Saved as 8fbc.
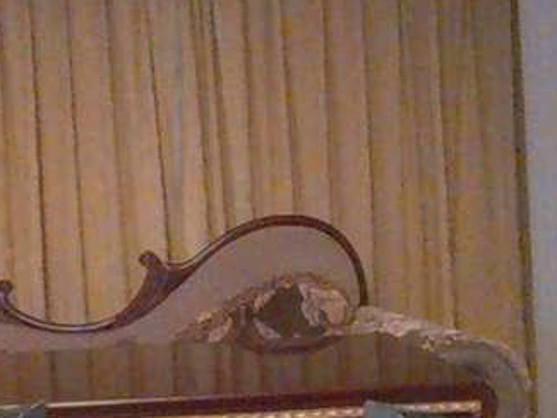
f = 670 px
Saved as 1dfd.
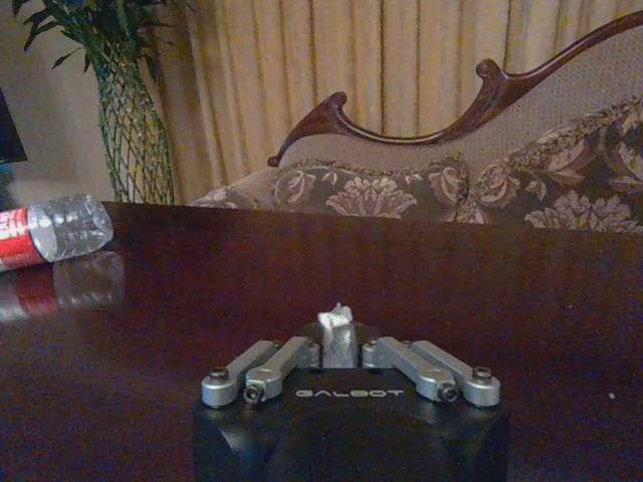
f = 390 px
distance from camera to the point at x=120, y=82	5.8 feet.
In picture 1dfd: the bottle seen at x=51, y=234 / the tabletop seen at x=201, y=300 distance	0.6 feet.
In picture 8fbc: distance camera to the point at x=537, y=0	9.1 feet.
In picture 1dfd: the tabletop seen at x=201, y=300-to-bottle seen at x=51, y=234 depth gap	0.2 feet.
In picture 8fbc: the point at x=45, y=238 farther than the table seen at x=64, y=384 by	6.3 feet.
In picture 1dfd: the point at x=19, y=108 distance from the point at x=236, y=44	4.1 feet.
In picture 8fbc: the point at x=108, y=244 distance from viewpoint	9.8 feet.
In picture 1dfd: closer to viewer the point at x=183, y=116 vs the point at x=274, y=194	The point at x=274, y=194.
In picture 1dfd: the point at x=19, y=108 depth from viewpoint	7.1 feet.
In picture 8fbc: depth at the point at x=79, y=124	9.8 feet.
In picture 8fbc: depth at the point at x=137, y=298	8.2 feet.
